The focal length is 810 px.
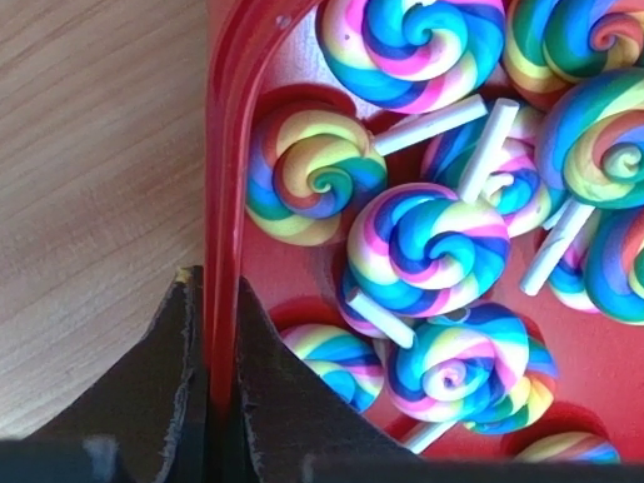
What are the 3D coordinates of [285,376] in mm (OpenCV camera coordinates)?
(-5, 16, 96)

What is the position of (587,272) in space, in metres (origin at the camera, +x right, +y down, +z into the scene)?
(0.052, 0.006, 0.169)

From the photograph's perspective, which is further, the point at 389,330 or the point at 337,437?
the point at 389,330

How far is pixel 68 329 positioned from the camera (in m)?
0.167

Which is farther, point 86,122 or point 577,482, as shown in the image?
point 86,122

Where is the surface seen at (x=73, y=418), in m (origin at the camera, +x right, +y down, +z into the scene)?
(-0.025, 0.018, 0.081)

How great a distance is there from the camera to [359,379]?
171 millimetres

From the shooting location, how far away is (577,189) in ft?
0.501

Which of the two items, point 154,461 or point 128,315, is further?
point 128,315

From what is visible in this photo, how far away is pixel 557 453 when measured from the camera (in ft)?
0.649

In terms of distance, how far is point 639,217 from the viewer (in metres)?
0.161

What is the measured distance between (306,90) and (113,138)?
0.037 m

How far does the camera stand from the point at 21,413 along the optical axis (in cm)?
17.5

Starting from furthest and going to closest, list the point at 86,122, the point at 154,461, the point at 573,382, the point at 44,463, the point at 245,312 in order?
1. the point at 573,382
2. the point at 86,122
3. the point at 245,312
4. the point at 154,461
5. the point at 44,463

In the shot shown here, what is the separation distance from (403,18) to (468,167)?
1.26 inches

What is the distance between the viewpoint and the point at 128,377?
0.094m

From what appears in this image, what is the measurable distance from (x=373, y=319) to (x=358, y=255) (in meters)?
0.015

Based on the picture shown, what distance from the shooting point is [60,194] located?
150mm

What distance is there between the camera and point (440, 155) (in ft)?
0.492

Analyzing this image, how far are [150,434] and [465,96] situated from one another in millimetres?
89

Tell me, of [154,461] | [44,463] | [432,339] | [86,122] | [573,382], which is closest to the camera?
[44,463]

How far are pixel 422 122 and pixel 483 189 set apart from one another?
17 mm

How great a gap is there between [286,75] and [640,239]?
0.076m
